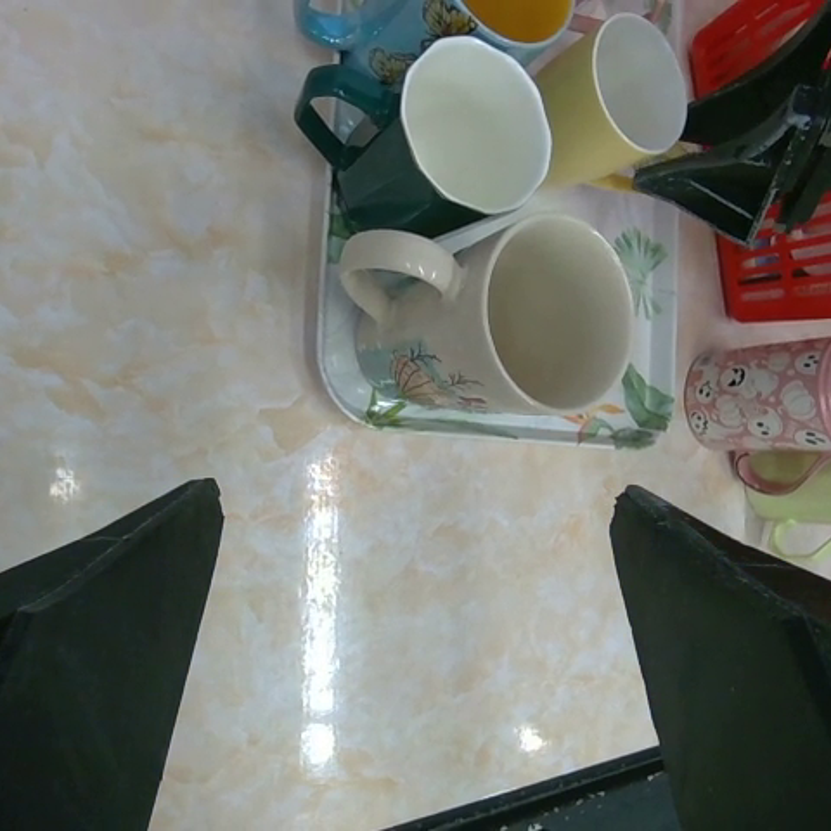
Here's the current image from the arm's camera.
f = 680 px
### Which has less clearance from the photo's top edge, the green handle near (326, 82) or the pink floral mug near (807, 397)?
the green handle

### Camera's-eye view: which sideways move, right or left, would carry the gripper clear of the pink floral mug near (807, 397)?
left

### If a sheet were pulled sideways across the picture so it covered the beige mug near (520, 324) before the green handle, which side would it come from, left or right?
right

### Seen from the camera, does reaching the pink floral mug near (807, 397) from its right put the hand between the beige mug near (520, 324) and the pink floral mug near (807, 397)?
no

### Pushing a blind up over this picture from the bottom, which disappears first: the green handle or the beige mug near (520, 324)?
the beige mug

